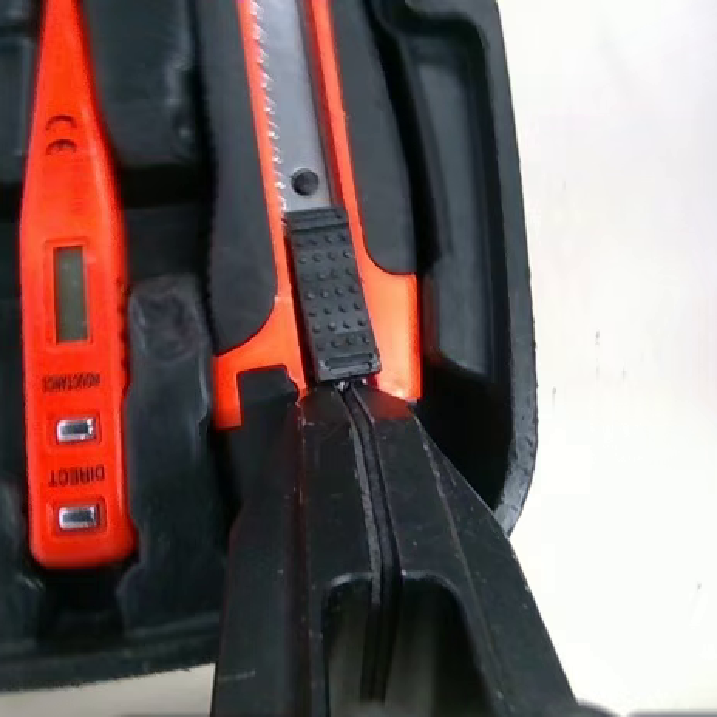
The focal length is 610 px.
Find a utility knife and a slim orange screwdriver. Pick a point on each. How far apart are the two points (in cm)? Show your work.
Utility knife: at (294, 155), depth ≈ 10.3 cm
Slim orange screwdriver: at (70, 309), depth ≈ 9.8 cm
Offset in the image plane ≈ 4.5 cm
Depth offset = 10.3 - 9.8 = 0.5 cm
Distance = √(offset in the image plane² + depth offset²) = √(4.5² + 0.5²) = 4.5 cm
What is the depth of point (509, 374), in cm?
9.3
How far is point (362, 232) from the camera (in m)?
0.10
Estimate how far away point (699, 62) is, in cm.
12.6
